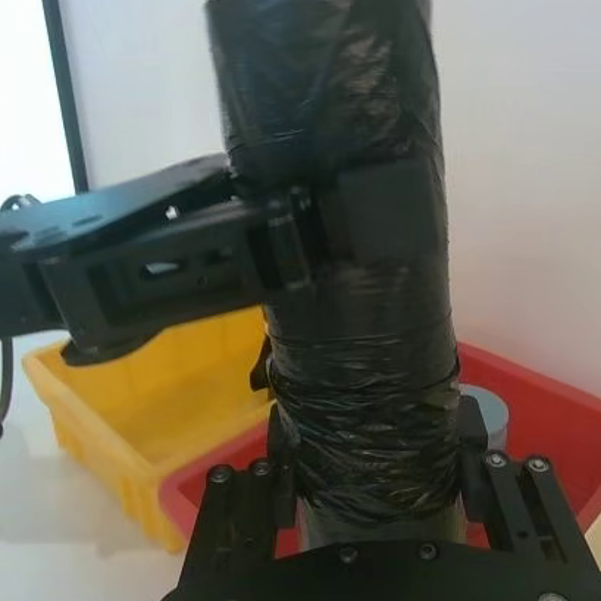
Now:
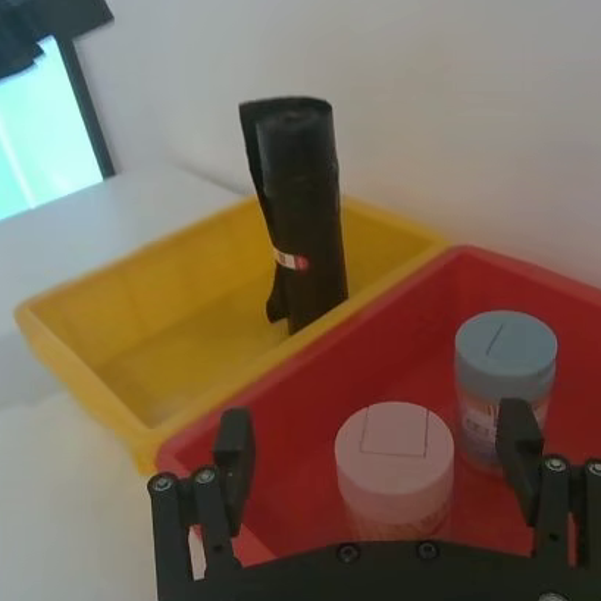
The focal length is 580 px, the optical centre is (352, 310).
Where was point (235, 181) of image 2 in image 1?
hidden
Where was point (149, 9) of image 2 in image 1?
[161, 112]
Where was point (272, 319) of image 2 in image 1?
[255, 387]
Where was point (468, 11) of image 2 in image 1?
[442, 144]
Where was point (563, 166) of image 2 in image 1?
[514, 273]
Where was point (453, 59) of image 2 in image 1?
hidden
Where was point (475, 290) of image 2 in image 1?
hidden
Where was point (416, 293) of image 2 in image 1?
hidden
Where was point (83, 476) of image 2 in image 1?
[67, 518]
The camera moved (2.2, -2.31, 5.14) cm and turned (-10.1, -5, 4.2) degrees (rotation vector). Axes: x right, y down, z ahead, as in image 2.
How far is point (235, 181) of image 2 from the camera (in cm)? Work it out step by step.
Match in image 1: hidden, so can't triangulate
Depth by eye ≈ 63.3 cm
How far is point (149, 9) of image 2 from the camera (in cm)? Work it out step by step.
Match in image 1: (161, 112)
Lens distortion: small
Without the rotation = (161, 112) rotated by (10.1, 5, -4.2) degrees = (185, 11)
Parallax in x = 185 - 149 = 36 px
Pixels from centre = 185 - 352 = -167 px
Depth = (focal length × move right - pixels from centre × move ahead) / parallax = (580 × 2.2 - (-167) × 5.14) / 36 = (1276 - (-858.38)) / 36 = 2134.38 / 36 = 59.3 cm
